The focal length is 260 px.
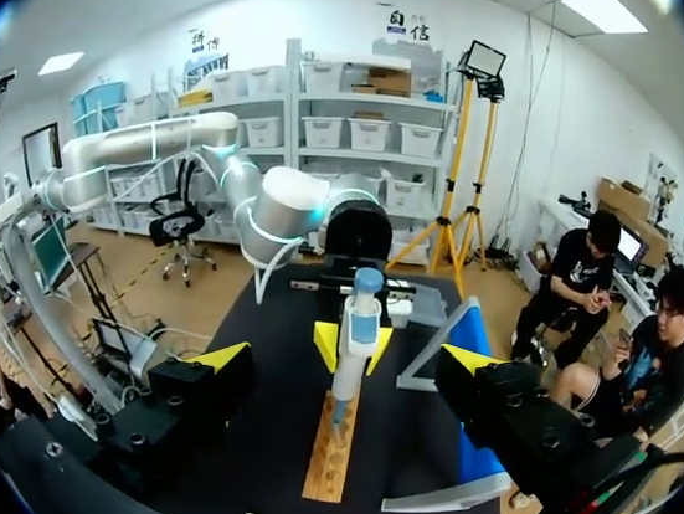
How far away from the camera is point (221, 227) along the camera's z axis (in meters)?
2.194

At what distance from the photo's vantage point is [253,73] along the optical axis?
4.992ft

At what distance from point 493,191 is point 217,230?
2651 mm

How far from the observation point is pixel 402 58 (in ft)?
4.639

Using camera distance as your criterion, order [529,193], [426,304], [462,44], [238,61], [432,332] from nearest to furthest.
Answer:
[432,332]
[426,304]
[462,44]
[238,61]
[529,193]

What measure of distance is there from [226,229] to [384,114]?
169.3cm

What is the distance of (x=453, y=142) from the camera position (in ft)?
5.022

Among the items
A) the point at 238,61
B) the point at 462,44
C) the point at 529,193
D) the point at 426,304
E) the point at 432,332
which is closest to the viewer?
the point at 432,332

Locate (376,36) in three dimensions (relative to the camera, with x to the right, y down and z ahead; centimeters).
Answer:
(28.6, -187.0, 162.7)

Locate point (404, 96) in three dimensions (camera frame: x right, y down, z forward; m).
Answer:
(0.447, -1.169, 1.612)

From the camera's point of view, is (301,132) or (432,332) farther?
(301,132)

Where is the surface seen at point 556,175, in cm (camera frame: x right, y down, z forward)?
(222.1, -83.9, 193.8)

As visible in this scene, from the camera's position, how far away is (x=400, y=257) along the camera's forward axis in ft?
6.648

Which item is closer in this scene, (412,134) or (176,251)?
(412,134)

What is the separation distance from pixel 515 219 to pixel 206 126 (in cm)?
275.4

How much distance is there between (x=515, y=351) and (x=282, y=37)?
3109 millimetres

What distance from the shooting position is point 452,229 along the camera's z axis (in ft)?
6.527

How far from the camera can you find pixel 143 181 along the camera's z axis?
2.100 metres

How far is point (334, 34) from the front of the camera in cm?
165.4

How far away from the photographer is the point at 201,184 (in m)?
2.038

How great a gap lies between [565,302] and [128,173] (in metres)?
4.166

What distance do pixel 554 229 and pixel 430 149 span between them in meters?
1.807

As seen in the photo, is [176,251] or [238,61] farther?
[176,251]
